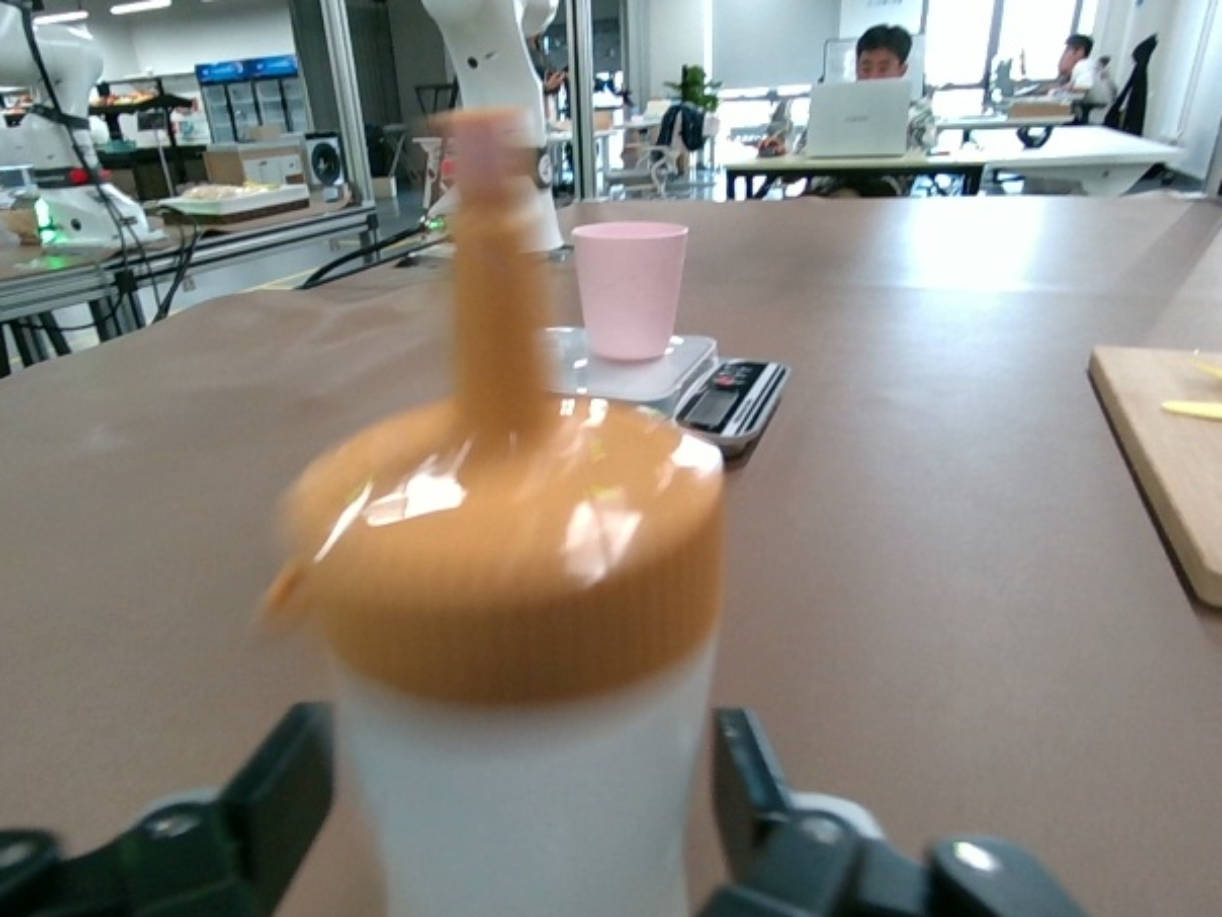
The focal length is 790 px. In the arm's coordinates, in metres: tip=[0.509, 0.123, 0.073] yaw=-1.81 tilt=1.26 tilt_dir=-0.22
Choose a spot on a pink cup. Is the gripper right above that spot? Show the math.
Pink cup: at (626, 262)
Spot straight below the gripper: below the image
Gap right in the image ≈ 0.047 m
Gap up in the image ≈ 0.371 m
Image right, in the arm's axes = (cos(yaw), sin(yaw)) = (cos(-1.81), sin(-1.81)) = (-0.237, -0.972)
Image up, in the arm's axes = (-sin(yaw), cos(yaw)) = (0.972, -0.237)
Move = gap right · image right + gap up · image up = 0.047 · (-0.237, -0.972) + 0.371 · (0.972, -0.237) = (0.349, -0.134) m
Goal = tip + move = (0.509, 0.123) + (0.349, -0.134) = (0.858, -0.011) m
Length of the move = √(0.349² + (-0.134)²) = 0.374 m
Lined up (within 0.02 m)? 0.374 ≥ 0.02, so no
